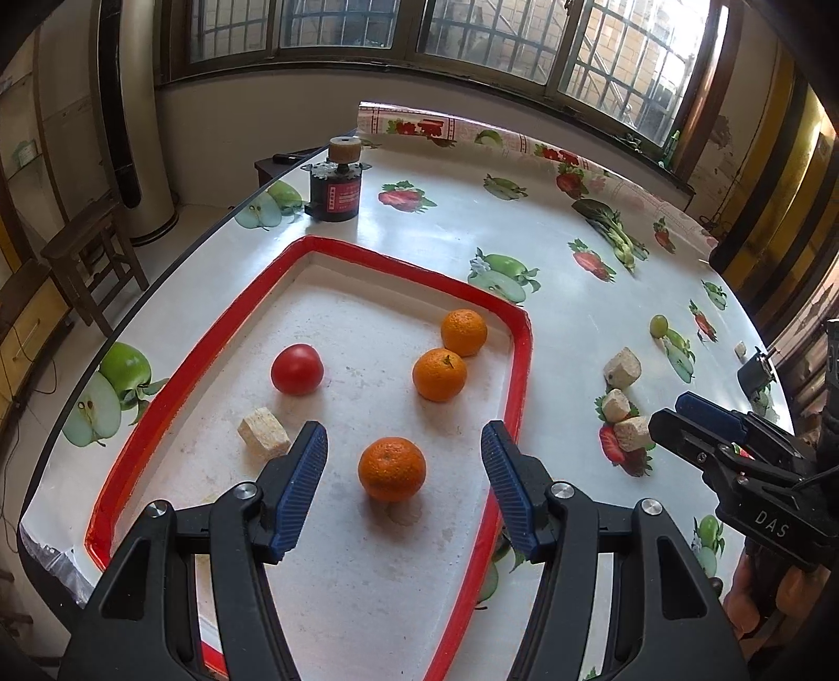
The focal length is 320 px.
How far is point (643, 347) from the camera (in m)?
0.29
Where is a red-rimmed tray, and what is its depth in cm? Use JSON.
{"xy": [164, 412], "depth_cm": 15.7}
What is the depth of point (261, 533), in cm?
6.3
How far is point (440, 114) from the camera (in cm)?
43.2
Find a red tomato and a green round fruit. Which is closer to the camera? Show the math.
Red tomato: pixel (298, 367), depth ≈ 18.9 cm
Green round fruit: pixel (659, 327), depth ≈ 29.6 cm
Compare the depths: 18.9 < 29.6
Answer: red tomato
